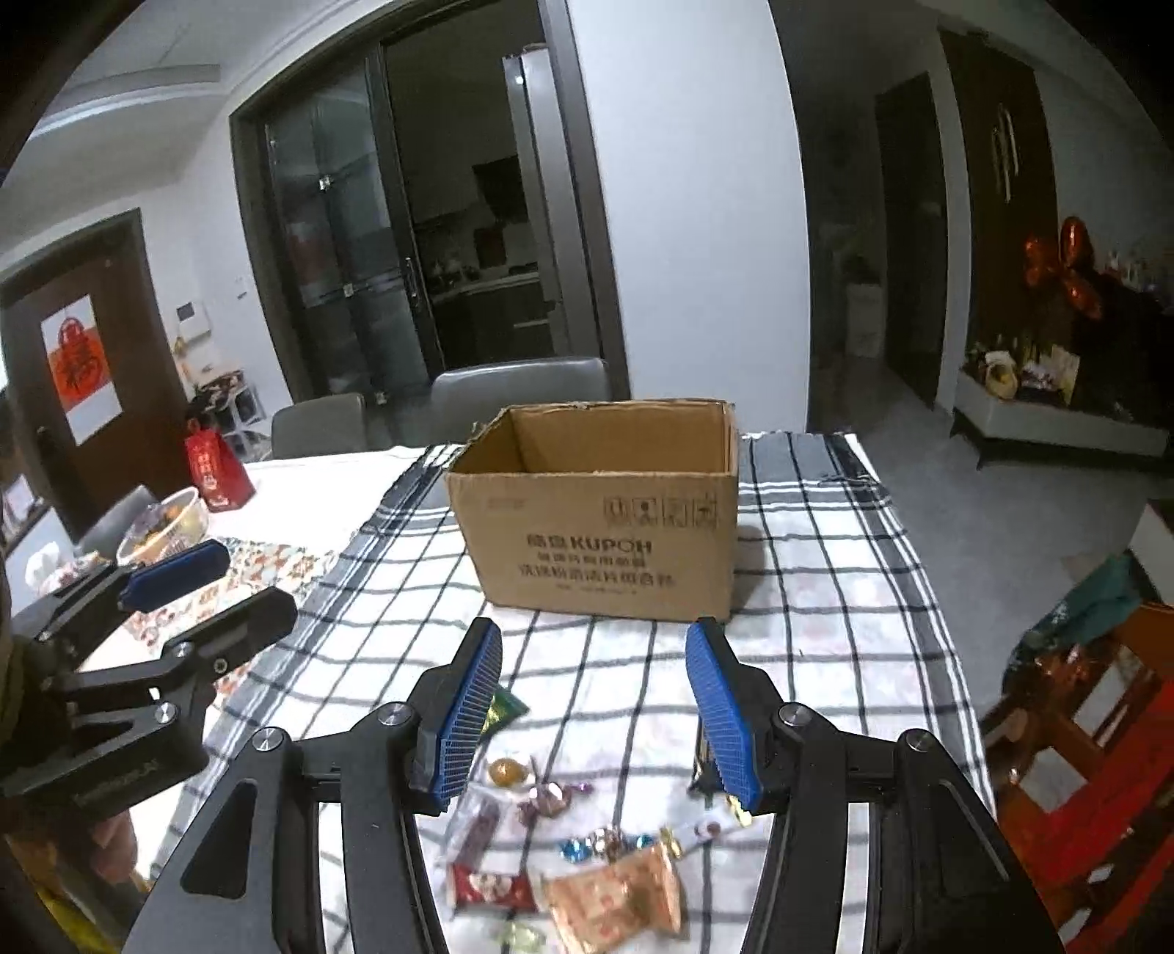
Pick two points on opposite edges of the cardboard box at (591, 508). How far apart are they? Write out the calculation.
Actual size ≈ 20.3 cm
Edges: (590, 613), (593, 404)
Size in pixels = √((593 - 590)² + (613 - 404)²) = 209 px
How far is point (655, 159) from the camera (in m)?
1.00
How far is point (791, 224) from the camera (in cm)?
102.8
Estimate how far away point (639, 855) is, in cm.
20.8
